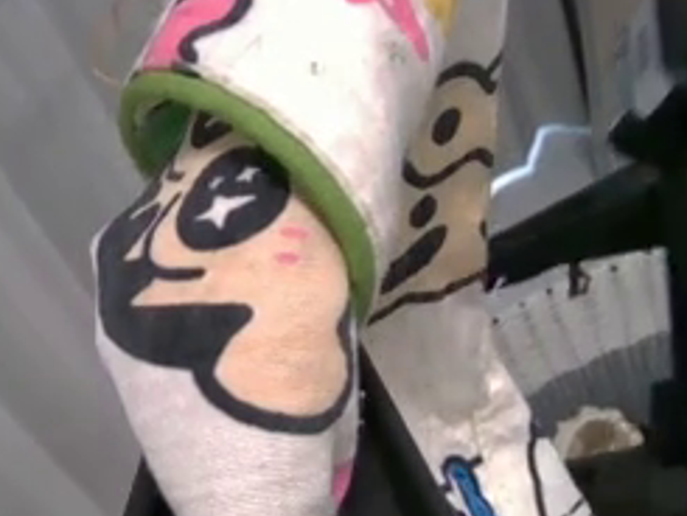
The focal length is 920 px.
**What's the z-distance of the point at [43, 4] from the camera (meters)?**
Looks like 1.193 m.

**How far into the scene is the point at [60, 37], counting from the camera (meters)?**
The point at [60, 37] sits about 1.221 m away.

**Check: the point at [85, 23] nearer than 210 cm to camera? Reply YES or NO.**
YES

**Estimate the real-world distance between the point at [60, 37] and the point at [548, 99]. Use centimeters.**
My estimate is 119.3 cm.

